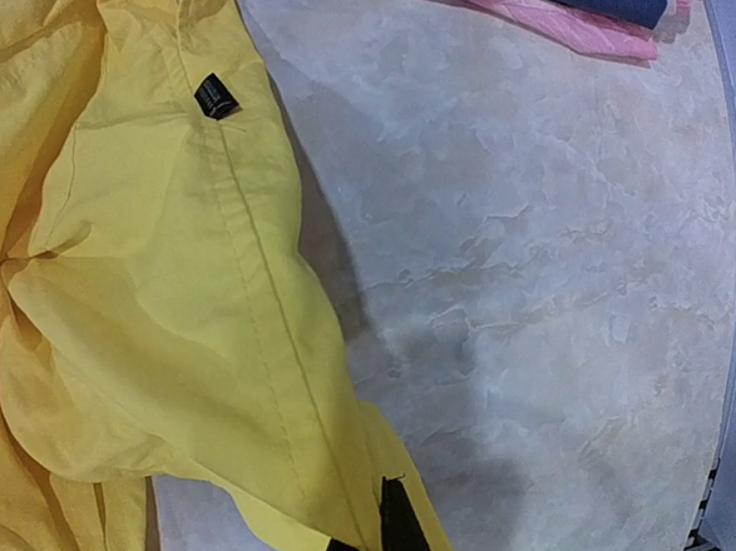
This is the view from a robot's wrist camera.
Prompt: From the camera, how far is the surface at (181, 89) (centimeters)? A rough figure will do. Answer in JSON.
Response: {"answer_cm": 19}

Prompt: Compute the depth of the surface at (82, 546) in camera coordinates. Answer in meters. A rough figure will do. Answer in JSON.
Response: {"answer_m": 0.19}

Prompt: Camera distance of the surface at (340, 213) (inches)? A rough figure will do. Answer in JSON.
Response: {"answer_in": 9}

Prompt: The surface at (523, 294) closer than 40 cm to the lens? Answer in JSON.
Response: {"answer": true}

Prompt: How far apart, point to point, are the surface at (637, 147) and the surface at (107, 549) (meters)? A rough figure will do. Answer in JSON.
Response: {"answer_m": 0.43}

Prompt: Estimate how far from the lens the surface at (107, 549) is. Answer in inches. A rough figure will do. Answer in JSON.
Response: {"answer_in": 8}

